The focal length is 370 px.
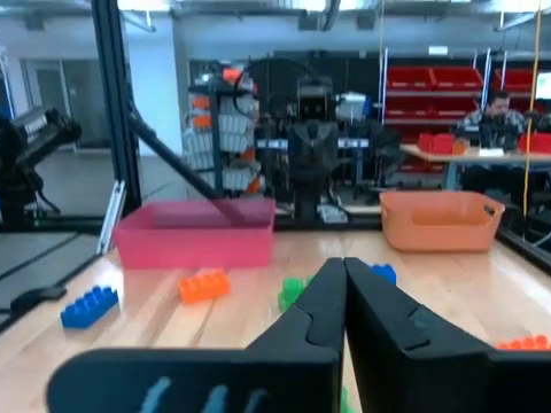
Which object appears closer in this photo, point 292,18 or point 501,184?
point 501,184

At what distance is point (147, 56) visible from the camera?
4499 millimetres

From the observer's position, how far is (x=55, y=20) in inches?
170.23

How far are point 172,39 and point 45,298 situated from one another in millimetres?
4537

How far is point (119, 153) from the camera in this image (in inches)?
28.61

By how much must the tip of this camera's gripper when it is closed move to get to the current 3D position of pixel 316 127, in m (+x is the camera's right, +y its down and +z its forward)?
(0.043, -0.137, 0.447)

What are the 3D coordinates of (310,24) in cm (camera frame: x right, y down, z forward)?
(42.1, -214.5, 434.6)

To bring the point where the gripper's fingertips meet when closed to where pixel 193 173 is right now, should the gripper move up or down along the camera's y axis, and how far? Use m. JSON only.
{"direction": "up", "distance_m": 0.083}

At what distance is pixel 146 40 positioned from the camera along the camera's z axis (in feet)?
14.648

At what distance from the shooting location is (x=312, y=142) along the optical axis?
531mm

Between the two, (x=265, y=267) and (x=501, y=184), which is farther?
(x=501, y=184)

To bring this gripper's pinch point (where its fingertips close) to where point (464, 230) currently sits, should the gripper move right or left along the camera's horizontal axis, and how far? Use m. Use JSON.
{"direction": "right", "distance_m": 0.294}

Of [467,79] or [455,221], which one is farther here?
[467,79]

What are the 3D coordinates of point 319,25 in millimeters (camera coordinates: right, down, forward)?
(529, -2132, 4338)

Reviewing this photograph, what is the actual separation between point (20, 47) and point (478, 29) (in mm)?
5240

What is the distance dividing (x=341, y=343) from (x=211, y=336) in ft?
1.267

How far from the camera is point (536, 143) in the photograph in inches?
90.47

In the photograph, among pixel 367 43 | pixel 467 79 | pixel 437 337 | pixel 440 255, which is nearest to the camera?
pixel 437 337

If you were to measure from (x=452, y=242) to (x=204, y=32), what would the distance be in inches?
178.67

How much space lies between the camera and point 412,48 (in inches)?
168.99

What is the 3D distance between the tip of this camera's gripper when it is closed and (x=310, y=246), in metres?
0.568

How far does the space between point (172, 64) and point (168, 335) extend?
4.596m

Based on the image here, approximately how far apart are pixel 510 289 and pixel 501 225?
21.7cm

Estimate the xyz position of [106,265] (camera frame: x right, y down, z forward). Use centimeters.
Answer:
(-27.0, 9.5, 61.8)

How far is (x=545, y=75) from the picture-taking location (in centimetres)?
341.7

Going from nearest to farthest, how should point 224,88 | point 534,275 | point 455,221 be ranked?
1. point 534,275
2. point 455,221
3. point 224,88

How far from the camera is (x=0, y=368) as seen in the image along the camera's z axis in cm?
38.0
